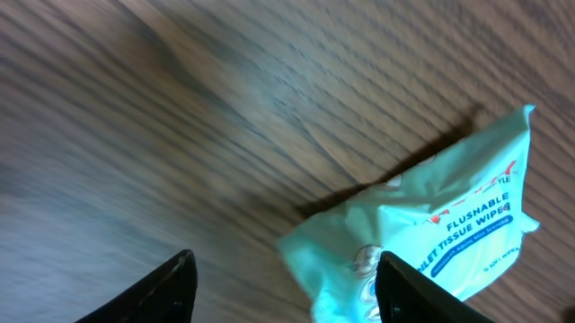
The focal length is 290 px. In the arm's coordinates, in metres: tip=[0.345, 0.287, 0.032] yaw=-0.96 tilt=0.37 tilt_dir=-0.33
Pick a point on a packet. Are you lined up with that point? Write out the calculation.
Packet: pixel (442, 216)
Spot straight below the gripper: (259, 221)
Offset right in the image ≈ 0.074 m
Offset up in the image ≈ 0.004 m
Image right, in the arm's axes = (cos(yaw), sin(yaw)) = (cos(-0.96), sin(-0.96)) = (0.574, -0.819)
Image up, in the arm's axes = (-sin(yaw), cos(yaw)) = (0.819, 0.574)
Move = offset right · image right + offset up · image up = 0.074 · (0.574, -0.819) + 0.004 · (0.819, 0.574) = (0.046, -0.058) m
New position = tip + move = (0.345, 0.287) + (0.046, -0.058) = (0.391, 0.229) m
Distance to move = √(0.046² + (-0.058)²) = 0.074 m
Lined up (within 0.02 m)? 0.074 ≥ 0.02, so no
